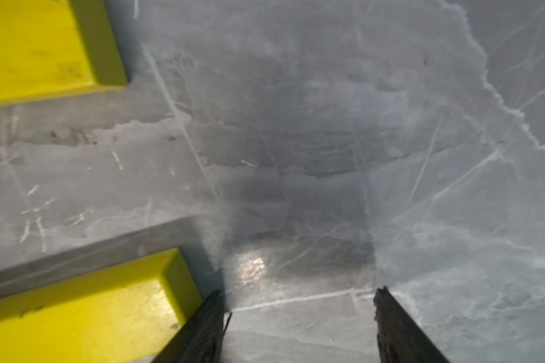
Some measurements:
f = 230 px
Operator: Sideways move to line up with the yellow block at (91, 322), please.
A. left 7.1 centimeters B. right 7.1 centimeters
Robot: A.
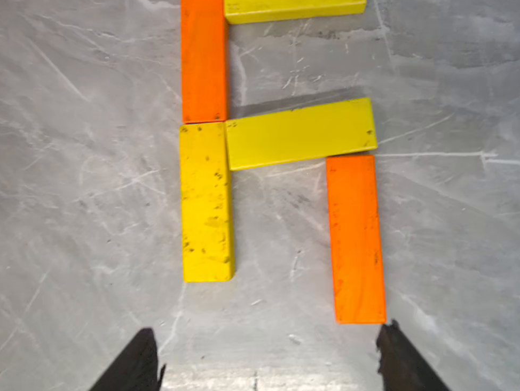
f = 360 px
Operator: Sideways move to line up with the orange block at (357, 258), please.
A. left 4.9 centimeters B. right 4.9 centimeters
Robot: B.
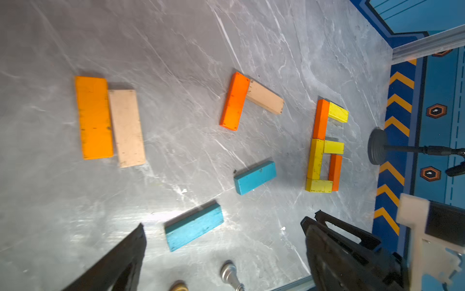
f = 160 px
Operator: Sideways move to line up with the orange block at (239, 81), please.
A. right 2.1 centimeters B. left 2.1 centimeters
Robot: A.
